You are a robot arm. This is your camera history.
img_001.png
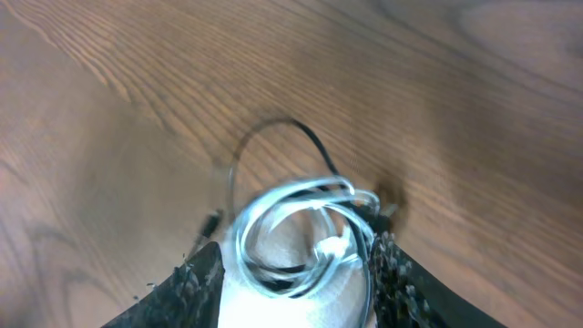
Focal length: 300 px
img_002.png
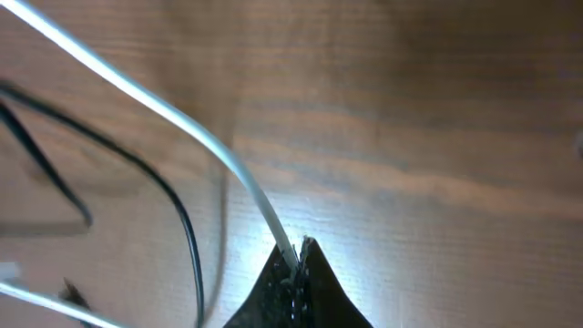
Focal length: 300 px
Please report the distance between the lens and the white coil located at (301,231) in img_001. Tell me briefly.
Roughly 27.0 cm.
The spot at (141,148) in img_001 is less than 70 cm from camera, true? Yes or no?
Yes
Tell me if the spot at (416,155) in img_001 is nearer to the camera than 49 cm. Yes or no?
Yes
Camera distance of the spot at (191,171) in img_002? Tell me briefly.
Roughly 19.7 cm.
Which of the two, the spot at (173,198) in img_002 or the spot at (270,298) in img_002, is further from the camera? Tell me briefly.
The spot at (173,198) in img_002 is deeper.
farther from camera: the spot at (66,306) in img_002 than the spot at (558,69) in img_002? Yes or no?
Yes
